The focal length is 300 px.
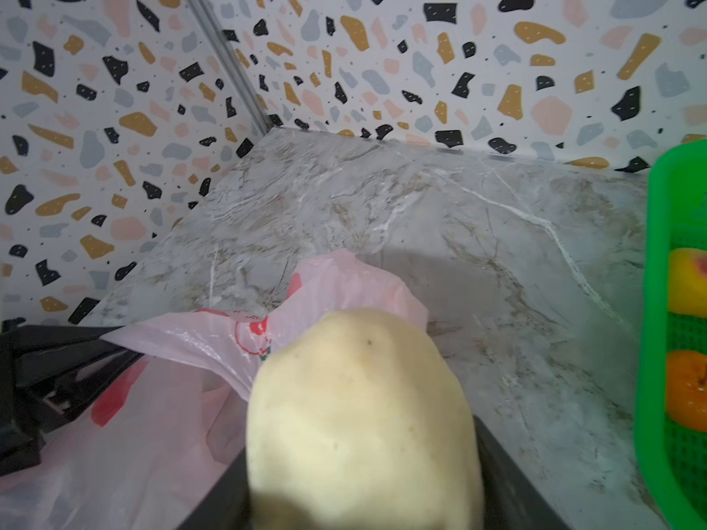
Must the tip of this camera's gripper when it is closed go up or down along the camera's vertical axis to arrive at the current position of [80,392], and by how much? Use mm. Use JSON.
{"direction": "down", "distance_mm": 41}

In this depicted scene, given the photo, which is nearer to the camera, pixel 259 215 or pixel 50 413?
pixel 50 413

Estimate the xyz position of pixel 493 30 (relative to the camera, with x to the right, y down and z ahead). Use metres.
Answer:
(0.200, -0.312, 0.405)

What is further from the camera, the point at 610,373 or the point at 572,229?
the point at 572,229

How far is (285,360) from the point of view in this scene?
0.073 m

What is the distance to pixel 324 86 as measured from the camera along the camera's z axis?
2.126 ft

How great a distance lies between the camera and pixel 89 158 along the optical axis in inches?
23.60

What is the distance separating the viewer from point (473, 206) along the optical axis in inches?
18.26

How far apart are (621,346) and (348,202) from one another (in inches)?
17.21

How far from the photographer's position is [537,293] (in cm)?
35.8

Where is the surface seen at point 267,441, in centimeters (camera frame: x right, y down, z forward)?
(-1.8, 3.5, 6.5)

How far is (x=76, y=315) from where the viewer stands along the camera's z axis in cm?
64.9

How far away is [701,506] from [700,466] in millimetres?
28

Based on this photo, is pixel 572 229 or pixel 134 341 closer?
pixel 134 341

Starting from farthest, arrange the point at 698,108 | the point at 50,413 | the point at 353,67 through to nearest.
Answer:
the point at 353,67
the point at 698,108
the point at 50,413

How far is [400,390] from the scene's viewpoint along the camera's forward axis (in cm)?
6.3

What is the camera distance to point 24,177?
54.3 cm

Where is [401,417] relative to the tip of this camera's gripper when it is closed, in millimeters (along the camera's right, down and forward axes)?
(5, -21, -35)

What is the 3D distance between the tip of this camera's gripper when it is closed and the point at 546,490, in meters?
0.278

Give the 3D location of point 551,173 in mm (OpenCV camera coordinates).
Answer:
(317, -136, 451)

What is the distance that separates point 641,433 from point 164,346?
34.8 centimetres

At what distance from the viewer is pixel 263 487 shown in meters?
0.063

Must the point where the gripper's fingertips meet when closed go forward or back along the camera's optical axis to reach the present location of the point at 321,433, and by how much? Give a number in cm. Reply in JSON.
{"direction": "back", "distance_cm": 3.4}

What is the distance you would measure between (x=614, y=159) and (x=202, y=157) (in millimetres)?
847

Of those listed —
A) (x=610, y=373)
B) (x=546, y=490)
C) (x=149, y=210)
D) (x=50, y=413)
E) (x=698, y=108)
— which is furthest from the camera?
(x=149, y=210)

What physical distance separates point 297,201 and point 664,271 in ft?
1.774

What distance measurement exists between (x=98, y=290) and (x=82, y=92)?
0.362 meters
